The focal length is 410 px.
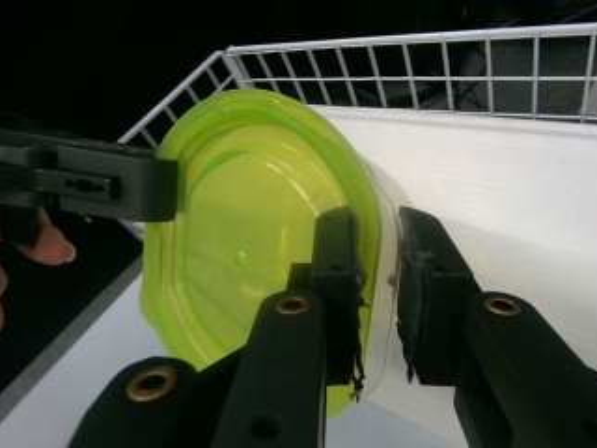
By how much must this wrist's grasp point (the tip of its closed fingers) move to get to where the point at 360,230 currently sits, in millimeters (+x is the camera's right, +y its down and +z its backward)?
(0, -4, -7)

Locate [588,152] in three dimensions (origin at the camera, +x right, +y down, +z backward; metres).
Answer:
(0.152, -0.038, -0.199)

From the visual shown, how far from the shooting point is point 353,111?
0.989ft

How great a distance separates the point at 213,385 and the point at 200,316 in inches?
4.26

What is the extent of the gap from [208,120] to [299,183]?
4.2 centimetres

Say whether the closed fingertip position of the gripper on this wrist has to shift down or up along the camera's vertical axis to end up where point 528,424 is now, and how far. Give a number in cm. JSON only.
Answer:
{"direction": "down", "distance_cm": 1.8}

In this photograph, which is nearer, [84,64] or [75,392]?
[75,392]

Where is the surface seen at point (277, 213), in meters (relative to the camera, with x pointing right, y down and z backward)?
(-0.007, -0.004, -0.149)

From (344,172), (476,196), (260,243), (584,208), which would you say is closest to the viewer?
(344,172)

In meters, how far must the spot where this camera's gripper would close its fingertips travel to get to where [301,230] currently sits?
0.04

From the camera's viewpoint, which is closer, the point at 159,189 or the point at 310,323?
the point at 310,323

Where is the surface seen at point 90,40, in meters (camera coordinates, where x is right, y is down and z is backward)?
(-0.274, -0.244, -0.559)

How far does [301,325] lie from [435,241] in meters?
0.04

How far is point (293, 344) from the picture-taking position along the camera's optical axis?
0.06m

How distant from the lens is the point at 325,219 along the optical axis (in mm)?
107

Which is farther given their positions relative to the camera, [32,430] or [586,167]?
[32,430]

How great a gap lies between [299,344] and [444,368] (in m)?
0.04

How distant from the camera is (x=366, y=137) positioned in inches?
10.87

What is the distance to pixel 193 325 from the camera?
0.17m

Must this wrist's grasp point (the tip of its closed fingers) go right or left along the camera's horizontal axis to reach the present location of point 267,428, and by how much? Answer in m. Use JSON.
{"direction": "left", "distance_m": 0.022}

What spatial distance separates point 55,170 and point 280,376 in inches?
4.98

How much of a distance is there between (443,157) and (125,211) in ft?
0.58

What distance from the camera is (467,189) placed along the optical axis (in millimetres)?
219

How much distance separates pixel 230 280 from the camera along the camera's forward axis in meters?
0.16

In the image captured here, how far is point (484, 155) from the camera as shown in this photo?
8.88 inches

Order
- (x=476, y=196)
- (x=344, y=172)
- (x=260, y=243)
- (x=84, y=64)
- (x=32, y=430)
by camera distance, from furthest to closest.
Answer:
(x=84, y=64), (x=32, y=430), (x=476, y=196), (x=260, y=243), (x=344, y=172)

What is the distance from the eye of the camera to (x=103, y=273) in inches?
25.86
